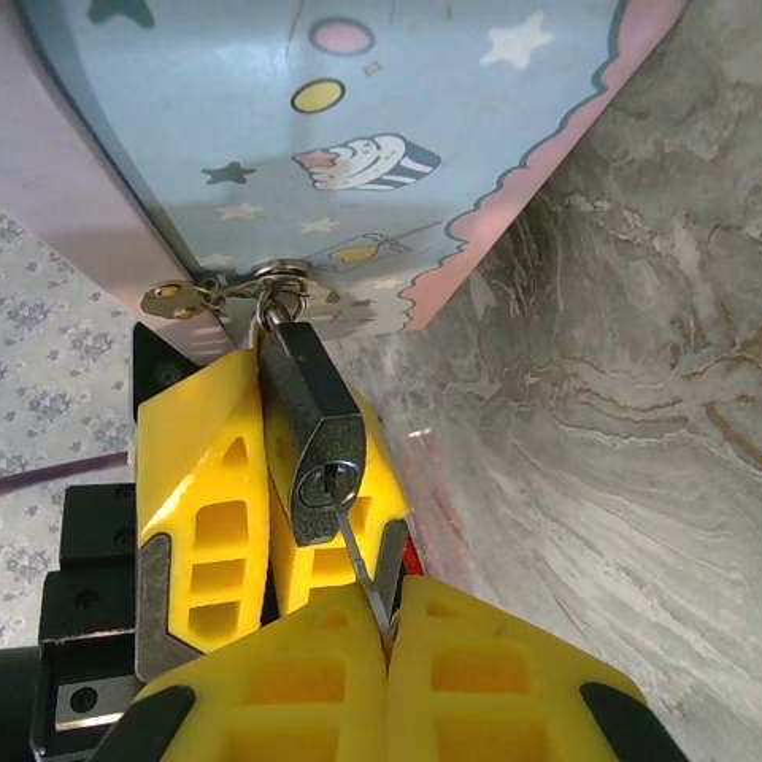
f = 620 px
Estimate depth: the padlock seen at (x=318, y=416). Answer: roughly 10 cm
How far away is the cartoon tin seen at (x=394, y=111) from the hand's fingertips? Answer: roughly 7 cm
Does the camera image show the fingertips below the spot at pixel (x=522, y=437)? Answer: yes
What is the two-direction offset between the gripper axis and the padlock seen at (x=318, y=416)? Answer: left by 1 cm, up by 2 cm
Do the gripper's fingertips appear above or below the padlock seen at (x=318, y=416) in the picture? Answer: below
